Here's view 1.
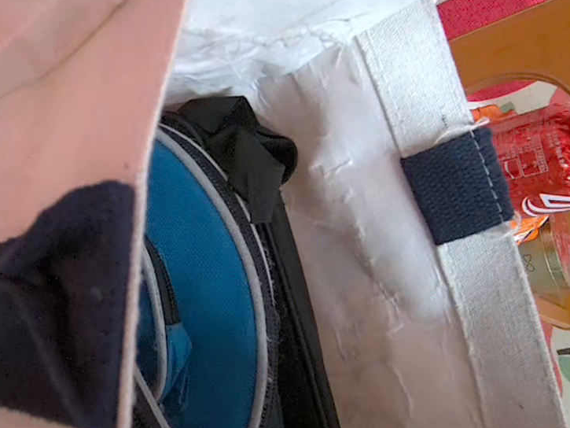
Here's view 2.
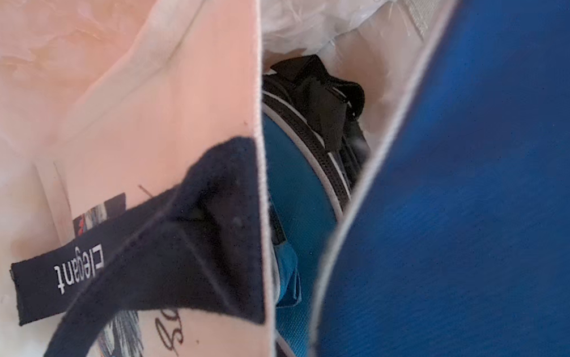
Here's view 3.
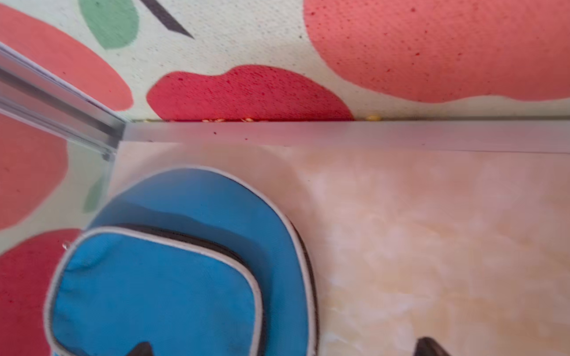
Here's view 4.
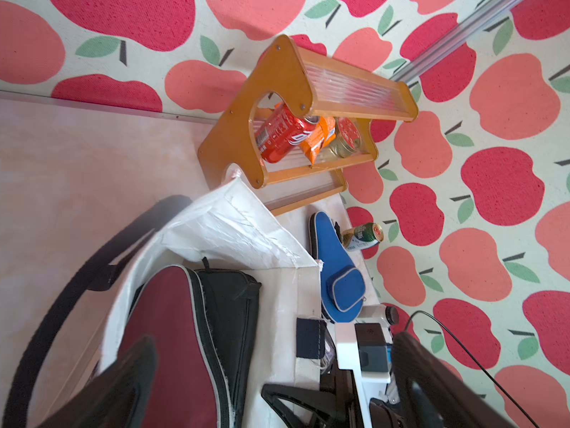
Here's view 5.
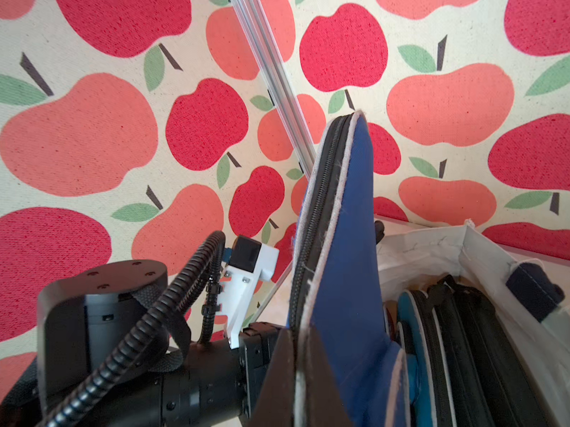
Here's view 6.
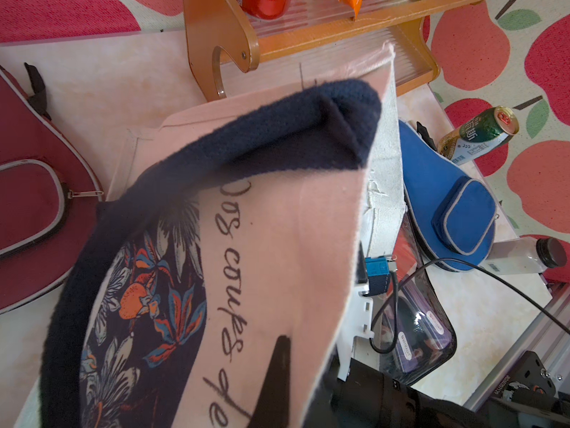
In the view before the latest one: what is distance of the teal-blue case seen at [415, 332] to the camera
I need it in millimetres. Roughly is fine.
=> 282 mm.
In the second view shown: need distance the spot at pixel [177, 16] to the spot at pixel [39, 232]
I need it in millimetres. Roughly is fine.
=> 224 mm.
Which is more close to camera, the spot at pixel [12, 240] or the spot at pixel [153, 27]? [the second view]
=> The spot at pixel [153, 27].
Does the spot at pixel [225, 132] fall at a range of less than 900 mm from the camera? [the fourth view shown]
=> Yes.
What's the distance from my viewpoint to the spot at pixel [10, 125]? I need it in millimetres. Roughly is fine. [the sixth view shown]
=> 266 mm.
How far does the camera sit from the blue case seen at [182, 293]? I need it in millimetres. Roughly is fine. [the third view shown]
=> 171 mm.
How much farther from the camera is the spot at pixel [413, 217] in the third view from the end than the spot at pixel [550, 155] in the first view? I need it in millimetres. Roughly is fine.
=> 374 mm.
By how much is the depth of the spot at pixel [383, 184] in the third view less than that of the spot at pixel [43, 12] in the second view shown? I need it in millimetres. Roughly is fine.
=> 103 mm.
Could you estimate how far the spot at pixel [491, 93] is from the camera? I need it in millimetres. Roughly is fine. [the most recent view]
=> 516 mm.
